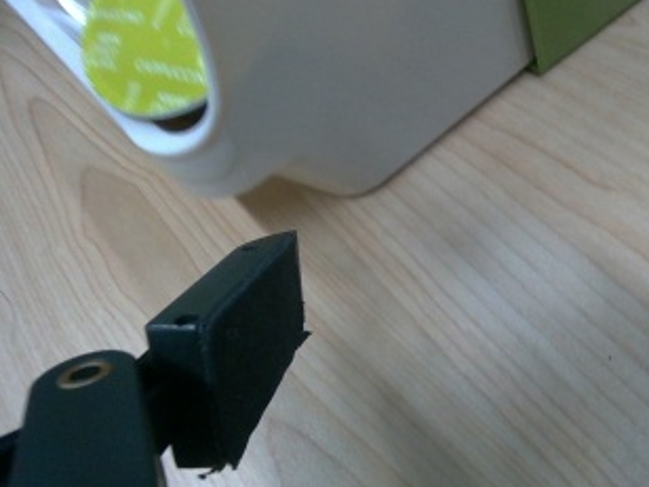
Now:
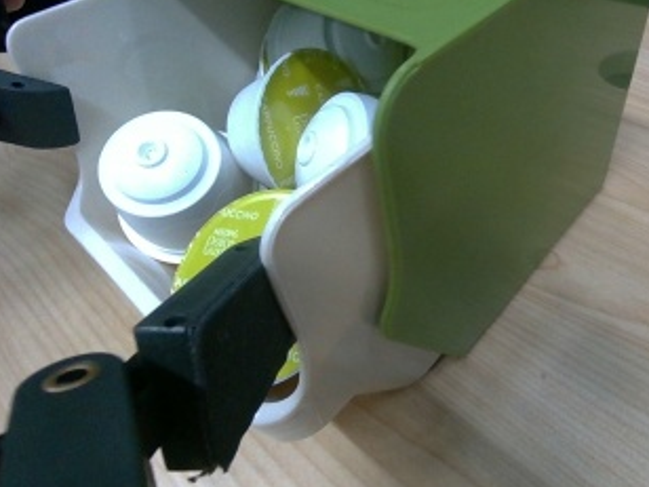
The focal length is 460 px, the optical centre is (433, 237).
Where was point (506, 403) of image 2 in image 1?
[581, 109]
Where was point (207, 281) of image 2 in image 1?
on the gripper
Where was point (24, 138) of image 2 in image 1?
moved
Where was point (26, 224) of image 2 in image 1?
out of view
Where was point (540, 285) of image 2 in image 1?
[615, 36]
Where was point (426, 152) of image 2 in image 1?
out of view
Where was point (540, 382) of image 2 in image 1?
[613, 98]
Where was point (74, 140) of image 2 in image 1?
moved
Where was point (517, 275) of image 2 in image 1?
[601, 7]
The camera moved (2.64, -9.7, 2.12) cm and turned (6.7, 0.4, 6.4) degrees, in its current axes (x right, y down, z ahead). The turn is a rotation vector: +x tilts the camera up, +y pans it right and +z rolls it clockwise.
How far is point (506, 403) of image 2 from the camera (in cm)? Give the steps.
In image 1: (581, 109)
Lens distortion: small
With the camera's turn undone = (581, 109) rotated by (-6.7, -0.4, -6.4) degrees = (562, 151)
Shift in y = 151 − 403 = -252 px
Pixels from centre = 151 − 237 = -86 px
Depth = (focal length × move down − pixels from centre × move ahead) / shift = (460 × (-9.7) − (-86) × 2.12) / (-252) = (-4462 − (-182.32)) / (-252) = -4279.68 / (-252) = 17.0 cm
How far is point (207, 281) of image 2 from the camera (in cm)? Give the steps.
In image 1: it moves with the camera, so can't triangulate
Depth by eye ≈ 7.2 cm
